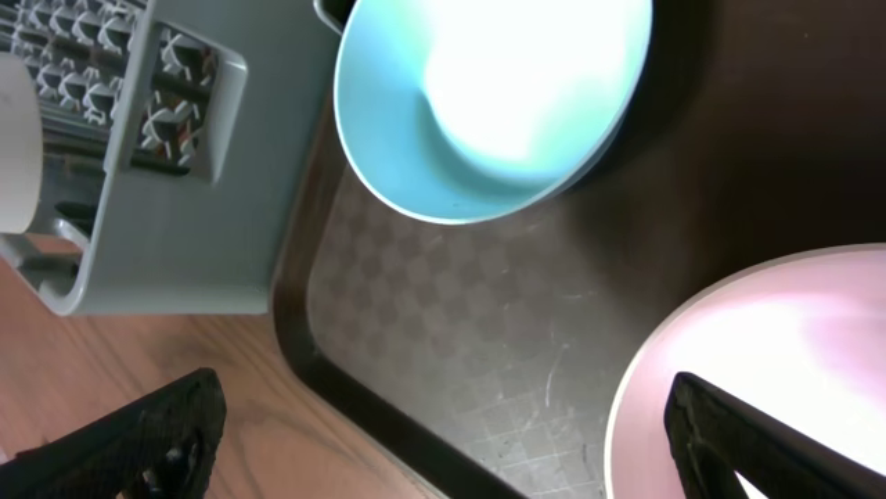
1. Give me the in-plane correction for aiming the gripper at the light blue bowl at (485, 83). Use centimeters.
right by 2 cm and up by 5 cm
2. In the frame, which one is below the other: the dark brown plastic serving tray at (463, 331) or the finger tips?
the finger tips
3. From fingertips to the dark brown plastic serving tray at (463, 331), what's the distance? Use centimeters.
11 cm
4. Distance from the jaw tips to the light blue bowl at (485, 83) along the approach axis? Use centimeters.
14 cm
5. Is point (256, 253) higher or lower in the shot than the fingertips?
higher
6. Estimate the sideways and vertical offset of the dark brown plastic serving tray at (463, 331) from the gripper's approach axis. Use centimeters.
right by 1 cm and down by 5 cm
